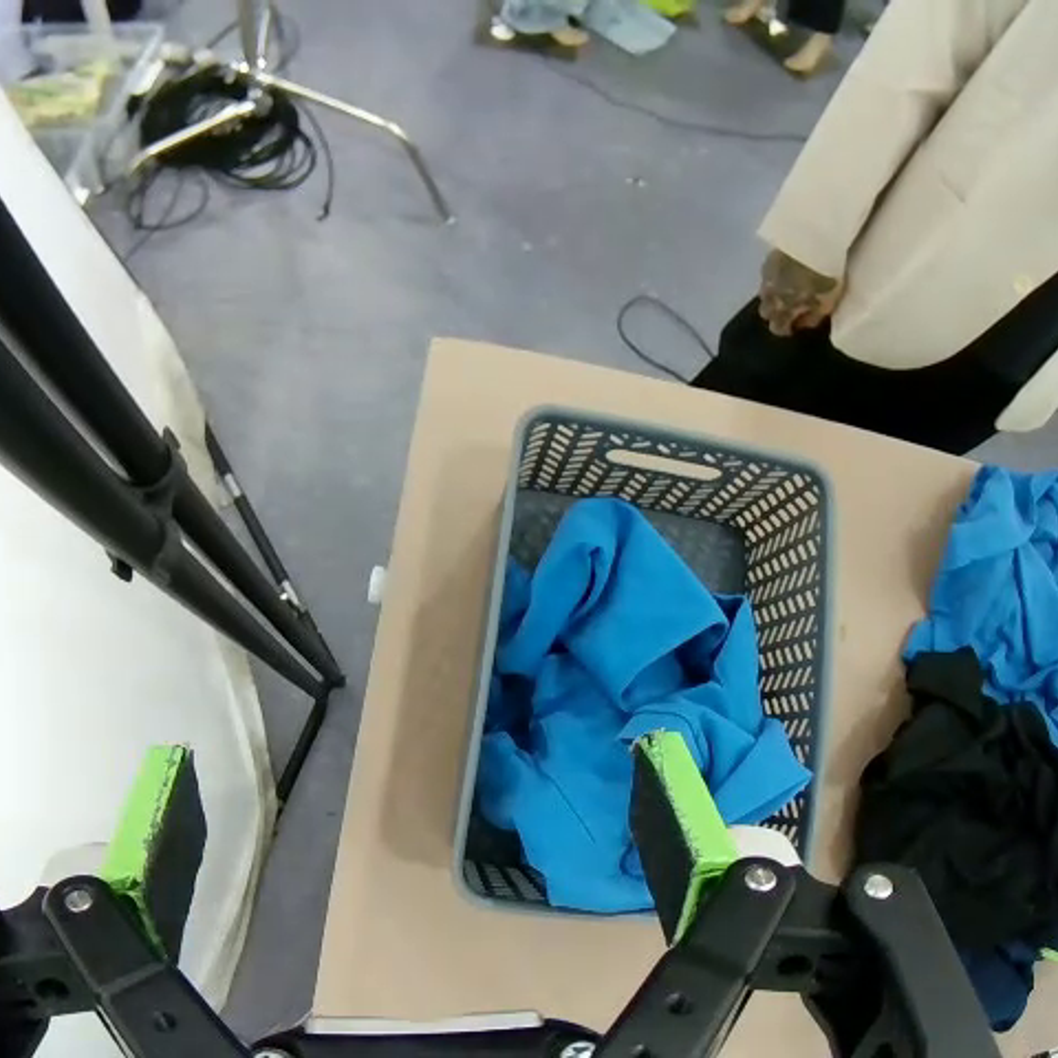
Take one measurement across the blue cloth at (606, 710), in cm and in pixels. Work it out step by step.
Physical size ≈ 21.1 cm
Edge pixels: (481, 810), (746, 601)
Size in the image = √((746 − 481)² + (810 − 601)²) = 337 px
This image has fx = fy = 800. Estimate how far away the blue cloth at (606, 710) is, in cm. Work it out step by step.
Depth = focal length × physical size / size in the image = 800 × 21.1 / 337 = 50.1 cm
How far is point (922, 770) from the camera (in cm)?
51.2
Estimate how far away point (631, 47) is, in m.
1.88
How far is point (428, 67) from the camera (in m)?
1.81
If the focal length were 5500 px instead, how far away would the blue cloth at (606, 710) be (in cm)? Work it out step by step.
Depth = focal length × physical size / size in the image = 5500 × 21.1 / 337 = 344.4 cm
